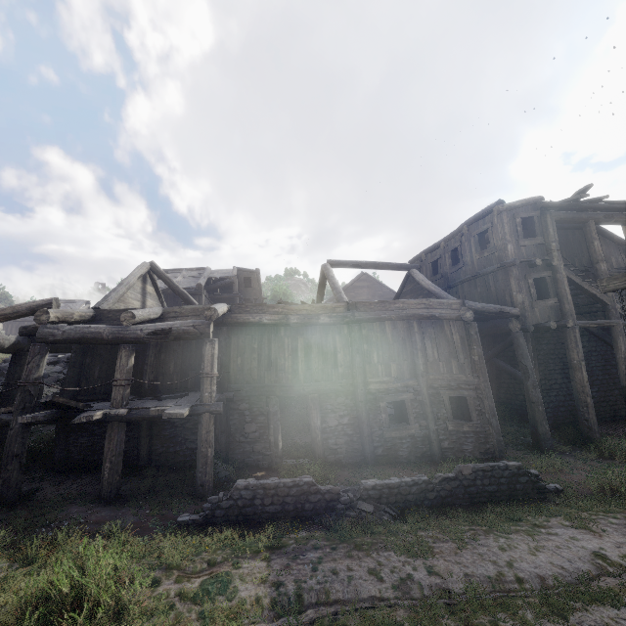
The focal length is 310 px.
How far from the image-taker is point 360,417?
11086mm

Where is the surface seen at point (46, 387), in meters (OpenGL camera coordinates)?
(-17.10, -4.80, -20.08)

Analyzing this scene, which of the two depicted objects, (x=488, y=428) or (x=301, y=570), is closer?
(x=301, y=570)

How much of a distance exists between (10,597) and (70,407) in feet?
13.7

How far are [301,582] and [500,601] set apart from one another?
2.94 metres

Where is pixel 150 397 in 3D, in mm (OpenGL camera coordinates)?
(-4992, -2593, -9594)

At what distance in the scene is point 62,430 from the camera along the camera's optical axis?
9.86 meters

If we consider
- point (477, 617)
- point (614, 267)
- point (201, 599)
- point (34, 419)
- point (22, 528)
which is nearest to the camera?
point (477, 617)

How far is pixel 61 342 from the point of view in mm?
8508

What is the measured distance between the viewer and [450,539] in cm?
609

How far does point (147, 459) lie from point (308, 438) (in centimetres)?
638

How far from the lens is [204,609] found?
172 inches

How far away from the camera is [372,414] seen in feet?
36.9

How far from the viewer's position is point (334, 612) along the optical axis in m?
4.41

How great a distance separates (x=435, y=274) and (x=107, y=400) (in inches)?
712

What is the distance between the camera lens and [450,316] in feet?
40.1

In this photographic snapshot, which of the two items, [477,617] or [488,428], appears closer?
[477,617]

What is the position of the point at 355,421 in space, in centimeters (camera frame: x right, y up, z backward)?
(151, -384, -1112)

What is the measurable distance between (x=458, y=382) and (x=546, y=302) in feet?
18.9

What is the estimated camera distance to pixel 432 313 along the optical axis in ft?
40.0

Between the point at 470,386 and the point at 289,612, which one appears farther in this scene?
the point at 470,386

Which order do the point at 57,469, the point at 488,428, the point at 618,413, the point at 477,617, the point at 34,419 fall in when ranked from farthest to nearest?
the point at 618,413 > the point at 488,428 > the point at 57,469 > the point at 34,419 > the point at 477,617

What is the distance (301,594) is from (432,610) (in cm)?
190
